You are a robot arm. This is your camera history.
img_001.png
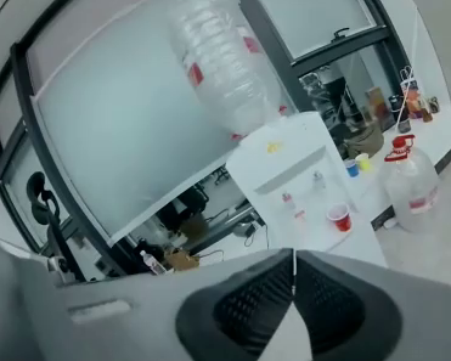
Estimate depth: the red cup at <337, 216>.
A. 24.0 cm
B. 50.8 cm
B
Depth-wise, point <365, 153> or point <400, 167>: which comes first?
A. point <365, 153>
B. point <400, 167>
B
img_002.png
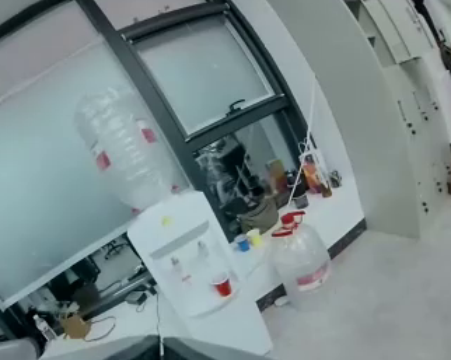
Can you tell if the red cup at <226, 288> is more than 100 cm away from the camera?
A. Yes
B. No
B
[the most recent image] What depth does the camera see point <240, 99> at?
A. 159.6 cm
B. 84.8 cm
A
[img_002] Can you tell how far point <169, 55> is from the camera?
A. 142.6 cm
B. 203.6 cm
A
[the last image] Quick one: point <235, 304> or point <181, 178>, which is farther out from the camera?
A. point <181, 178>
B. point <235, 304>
A
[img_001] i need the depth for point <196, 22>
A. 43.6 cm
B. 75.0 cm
A
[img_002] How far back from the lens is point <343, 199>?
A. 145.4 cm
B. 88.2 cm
A
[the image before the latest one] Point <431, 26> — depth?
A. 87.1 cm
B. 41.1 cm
B
